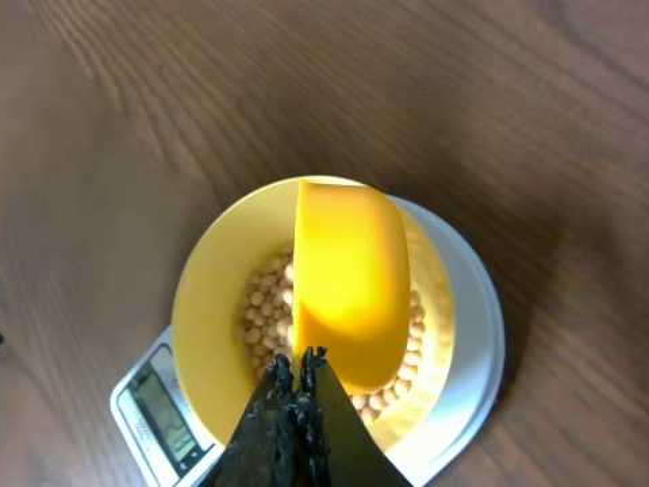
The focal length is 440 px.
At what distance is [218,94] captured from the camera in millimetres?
333

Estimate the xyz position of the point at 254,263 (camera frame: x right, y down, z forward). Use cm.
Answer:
(-3.6, 1.0, 22.3)

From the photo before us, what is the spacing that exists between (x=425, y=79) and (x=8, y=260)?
0.37 meters

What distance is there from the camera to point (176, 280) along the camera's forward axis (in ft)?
0.98

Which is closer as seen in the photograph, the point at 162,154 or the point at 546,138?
the point at 546,138

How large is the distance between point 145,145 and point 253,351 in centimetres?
21.6

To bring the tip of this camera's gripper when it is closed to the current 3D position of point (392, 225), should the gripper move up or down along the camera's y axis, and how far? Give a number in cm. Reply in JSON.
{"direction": "up", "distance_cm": 3.9}

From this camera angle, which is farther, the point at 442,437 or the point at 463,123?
the point at 463,123

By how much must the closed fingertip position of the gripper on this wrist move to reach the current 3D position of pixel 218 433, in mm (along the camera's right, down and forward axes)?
(-34, 42, 79)

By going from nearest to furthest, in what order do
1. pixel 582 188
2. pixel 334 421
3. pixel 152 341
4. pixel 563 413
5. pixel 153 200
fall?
1. pixel 334 421
2. pixel 563 413
3. pixel 582 188
4. pixel 152 341
5. pixel 153 200

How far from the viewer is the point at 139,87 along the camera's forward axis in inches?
14.35

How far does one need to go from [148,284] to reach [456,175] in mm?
218

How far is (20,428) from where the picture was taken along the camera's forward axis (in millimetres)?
305

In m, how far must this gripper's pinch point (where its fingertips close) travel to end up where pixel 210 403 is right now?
0.10

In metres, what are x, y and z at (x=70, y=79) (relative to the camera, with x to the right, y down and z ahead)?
(-0.244, -0.158, 0.398)

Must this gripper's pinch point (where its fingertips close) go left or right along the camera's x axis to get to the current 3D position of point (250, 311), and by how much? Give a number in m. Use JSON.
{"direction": "left", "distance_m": 0.028}

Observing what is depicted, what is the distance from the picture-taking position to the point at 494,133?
260mm

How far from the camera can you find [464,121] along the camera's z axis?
267 mm

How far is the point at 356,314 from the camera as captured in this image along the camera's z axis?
11.2 cm

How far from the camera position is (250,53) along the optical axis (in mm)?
335

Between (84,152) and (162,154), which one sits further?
(84,152)

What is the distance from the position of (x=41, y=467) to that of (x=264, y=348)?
0.22 m

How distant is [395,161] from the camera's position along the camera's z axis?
0.896ft

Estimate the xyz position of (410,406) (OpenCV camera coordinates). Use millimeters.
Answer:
(33, 63, 174)

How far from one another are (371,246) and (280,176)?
188 millimetres

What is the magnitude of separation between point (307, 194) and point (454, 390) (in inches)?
4.65

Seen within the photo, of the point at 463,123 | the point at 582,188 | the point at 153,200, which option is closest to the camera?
the point at 582,188
